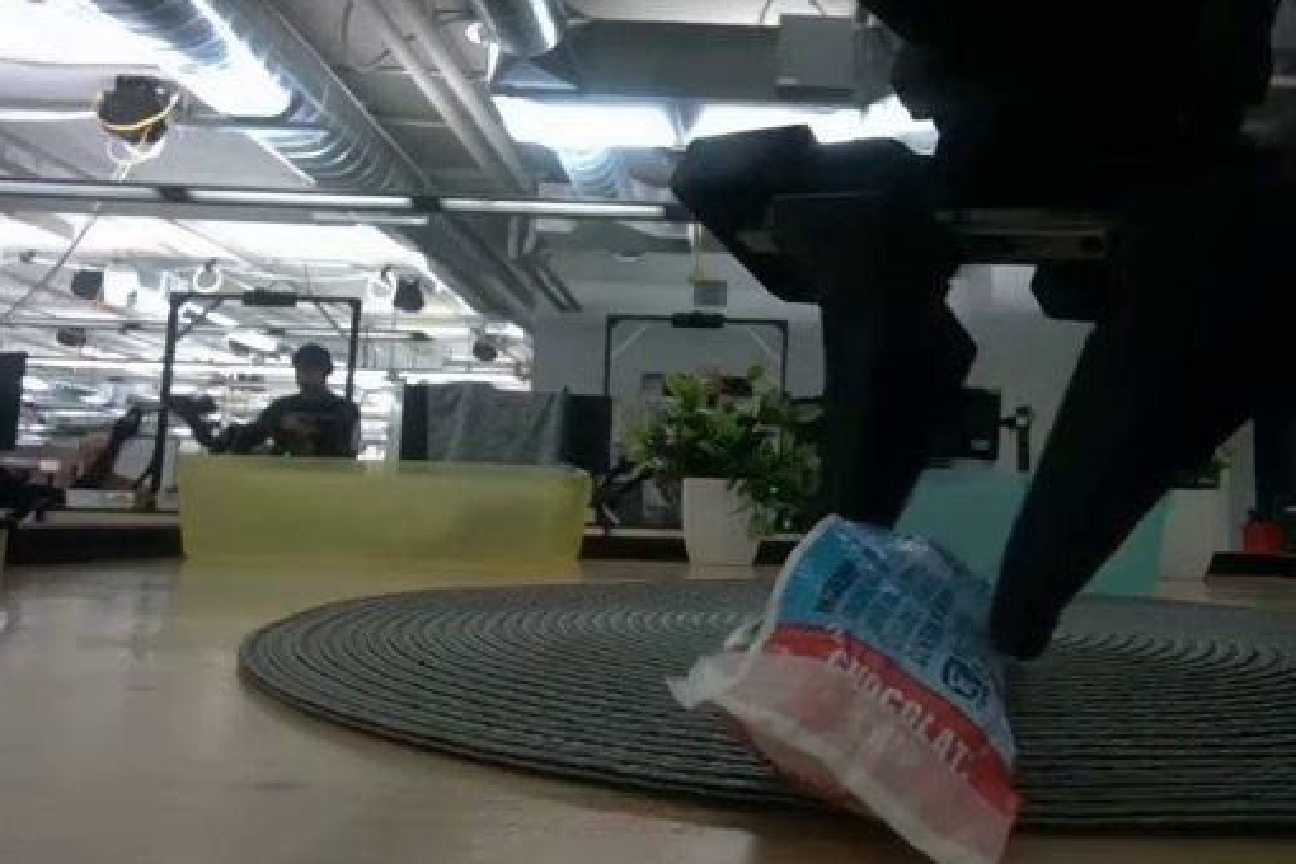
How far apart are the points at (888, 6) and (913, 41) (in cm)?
1.3
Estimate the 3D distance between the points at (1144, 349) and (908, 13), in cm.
7.5
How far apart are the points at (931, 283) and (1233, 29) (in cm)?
7.4
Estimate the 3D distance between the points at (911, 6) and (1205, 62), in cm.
5.1
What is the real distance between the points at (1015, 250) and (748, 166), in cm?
6.1
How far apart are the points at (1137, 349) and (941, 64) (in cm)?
7.2
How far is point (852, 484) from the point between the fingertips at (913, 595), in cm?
2.5
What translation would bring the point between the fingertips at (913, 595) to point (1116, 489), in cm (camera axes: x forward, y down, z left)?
-1.4, -2.1, -3.2
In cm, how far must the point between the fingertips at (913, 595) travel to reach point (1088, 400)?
4.7
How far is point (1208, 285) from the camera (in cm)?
12.6
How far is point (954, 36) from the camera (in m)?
0.16
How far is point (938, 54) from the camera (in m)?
0.17
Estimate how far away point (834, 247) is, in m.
0.17
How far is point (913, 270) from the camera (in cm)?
17.9
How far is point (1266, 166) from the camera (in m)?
0.14
